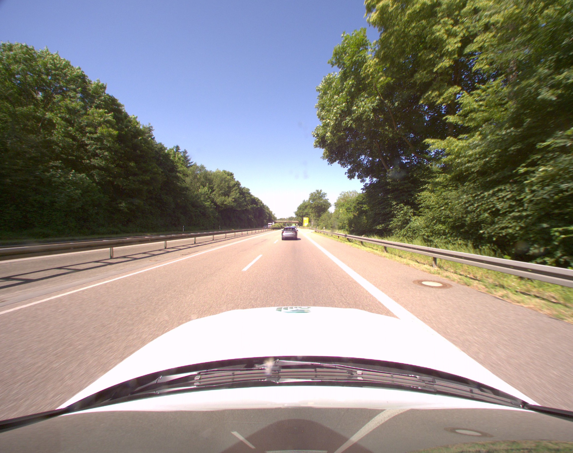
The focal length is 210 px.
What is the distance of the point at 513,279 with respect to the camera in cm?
576

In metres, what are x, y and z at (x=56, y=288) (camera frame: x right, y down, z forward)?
(-6.08, 1.61, 5.56)

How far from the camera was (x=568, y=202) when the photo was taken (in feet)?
16.2

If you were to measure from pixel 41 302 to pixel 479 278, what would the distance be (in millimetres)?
10293

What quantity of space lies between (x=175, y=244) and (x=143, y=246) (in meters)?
2.47

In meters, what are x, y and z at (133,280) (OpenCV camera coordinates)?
(-4.53, 1.58, 6.20)

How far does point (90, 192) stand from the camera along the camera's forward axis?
2472 centimetres

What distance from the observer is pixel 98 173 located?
84.0 ft

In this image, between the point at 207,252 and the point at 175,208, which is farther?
the point at 175,208

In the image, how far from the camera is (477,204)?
6.84 m

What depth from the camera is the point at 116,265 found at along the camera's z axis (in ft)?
27.6

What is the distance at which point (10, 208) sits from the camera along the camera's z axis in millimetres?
17977

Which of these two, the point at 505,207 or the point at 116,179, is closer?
the point at 505,207

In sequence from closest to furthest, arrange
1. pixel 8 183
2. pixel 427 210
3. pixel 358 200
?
pixel 427 210, pixel 8 183, pixel 358 200

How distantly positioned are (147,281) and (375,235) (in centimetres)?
1578

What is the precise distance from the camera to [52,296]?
493cm

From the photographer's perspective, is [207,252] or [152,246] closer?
[207,252]

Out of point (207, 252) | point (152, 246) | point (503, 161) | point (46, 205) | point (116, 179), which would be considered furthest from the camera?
point (116, 179)

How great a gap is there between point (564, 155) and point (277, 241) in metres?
18.4

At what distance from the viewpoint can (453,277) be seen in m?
6.03

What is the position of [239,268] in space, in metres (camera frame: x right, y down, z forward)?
(-1.90, 1.58, 8.00)

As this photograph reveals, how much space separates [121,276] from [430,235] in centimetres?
1208

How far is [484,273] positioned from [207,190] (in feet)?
226
